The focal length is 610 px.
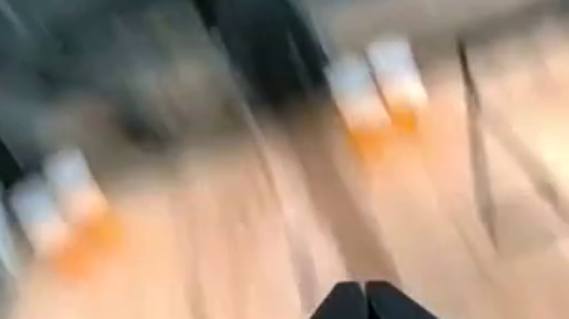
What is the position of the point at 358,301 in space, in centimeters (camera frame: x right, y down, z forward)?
(1.1, 2.2, 9.3)

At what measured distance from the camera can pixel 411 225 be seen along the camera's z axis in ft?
1.808

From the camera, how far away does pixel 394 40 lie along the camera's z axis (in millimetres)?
802

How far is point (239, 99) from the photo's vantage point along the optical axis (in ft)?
2.613

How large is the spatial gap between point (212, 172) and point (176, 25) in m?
0.416

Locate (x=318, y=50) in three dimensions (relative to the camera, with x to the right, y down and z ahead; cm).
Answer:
(4.4, -13.5, 76.9)

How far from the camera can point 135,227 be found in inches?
26.63

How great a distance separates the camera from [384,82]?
643 millimetres

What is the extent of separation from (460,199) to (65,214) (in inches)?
15.83

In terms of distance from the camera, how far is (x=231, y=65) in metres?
0.868

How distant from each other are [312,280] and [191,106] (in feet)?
1.163

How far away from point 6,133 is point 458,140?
52.5 cm

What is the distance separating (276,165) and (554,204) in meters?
0.294

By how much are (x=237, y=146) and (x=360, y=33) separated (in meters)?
0.249

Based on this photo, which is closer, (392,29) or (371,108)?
(371,108)

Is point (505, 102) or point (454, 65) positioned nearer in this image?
point (505, 102)

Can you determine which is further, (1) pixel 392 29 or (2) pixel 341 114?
(1) pixel 392 29

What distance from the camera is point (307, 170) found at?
659mm

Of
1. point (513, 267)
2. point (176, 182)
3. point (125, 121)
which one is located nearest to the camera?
point (513, 267)

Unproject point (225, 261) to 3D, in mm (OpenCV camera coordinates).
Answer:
(-56, 99, 592)

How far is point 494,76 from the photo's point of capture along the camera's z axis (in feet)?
2.232

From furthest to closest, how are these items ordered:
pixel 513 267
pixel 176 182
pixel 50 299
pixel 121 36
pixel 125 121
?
1. pixel 121 36
2. pixel 125 121
3. pixel 176 182
4. pixel 50 299
5. pixel 513 267

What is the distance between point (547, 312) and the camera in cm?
44.2
